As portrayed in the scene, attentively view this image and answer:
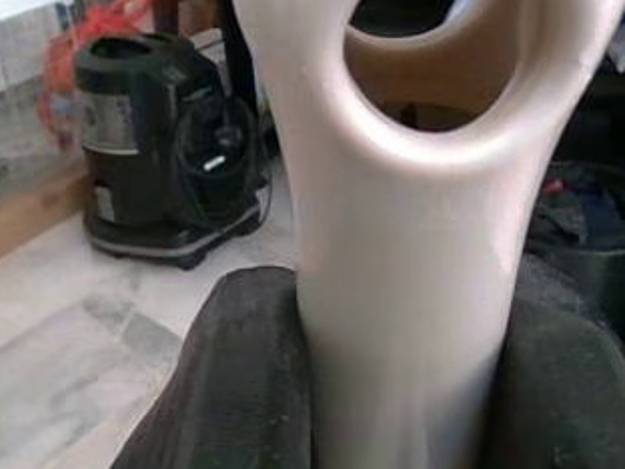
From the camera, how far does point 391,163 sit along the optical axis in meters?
0.065

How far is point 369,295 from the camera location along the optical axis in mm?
73

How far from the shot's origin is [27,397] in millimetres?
1211

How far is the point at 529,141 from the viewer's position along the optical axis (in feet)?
0.214

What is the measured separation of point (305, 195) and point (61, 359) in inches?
50.62

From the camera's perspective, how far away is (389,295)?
7.2cm

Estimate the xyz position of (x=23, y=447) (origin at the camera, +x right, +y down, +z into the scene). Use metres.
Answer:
(-0.398, 0.294, 1.124)

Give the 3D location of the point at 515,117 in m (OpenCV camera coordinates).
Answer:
(0.016, -0.009, 0.064)

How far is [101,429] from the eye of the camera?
114.8cm

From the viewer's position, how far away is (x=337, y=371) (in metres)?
0.079

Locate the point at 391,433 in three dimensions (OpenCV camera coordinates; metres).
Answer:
(0.008, 0.020, 0.082)

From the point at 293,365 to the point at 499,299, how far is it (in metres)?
0.020

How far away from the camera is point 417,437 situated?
0.082 meters

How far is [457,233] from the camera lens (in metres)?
0.068
